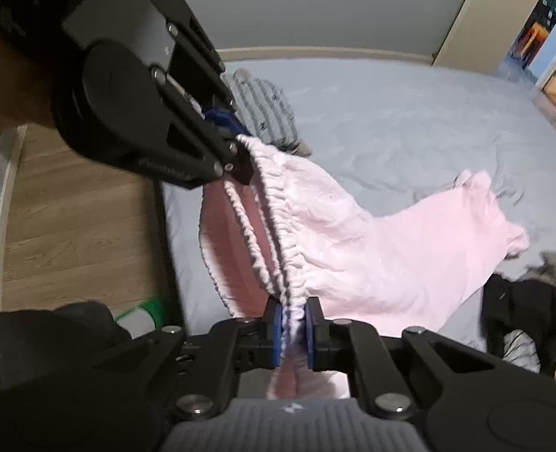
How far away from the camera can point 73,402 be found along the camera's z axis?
0.050 m

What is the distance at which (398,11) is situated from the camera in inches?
67.84

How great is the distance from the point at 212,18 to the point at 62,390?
1.914 metres

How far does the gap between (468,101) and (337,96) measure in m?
0.618

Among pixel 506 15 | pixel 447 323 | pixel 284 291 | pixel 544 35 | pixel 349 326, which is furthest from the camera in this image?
pixel 544 35

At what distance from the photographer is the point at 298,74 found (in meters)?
1.018

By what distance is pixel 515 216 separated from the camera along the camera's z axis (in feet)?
2.795

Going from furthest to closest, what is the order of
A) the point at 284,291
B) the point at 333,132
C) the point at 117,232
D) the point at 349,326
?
1. the point at 117,232
2. the point at 333,132
3. the point at 284,291
4. the point at 349,326

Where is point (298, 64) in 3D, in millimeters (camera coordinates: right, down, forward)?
(62, -545, 1054)

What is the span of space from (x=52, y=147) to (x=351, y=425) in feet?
5.826

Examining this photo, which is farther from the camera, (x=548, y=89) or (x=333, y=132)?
(x=548, y=89)

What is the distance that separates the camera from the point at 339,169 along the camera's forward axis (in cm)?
81.8

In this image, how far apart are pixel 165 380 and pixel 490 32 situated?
9.278 ft

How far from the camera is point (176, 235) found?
0.684m

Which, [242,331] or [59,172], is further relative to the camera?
[59,172]

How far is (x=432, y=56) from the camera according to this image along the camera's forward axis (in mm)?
2085

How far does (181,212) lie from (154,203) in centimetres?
61.8

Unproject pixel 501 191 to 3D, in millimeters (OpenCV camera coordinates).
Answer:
(698, -109, 896)

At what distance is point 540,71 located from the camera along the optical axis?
2608mm

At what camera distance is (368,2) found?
5.402 feet

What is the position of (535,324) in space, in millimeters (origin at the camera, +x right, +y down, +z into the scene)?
(591, 229, 590)

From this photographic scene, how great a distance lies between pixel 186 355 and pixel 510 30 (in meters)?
2.988

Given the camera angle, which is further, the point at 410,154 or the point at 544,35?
the point at 544,35
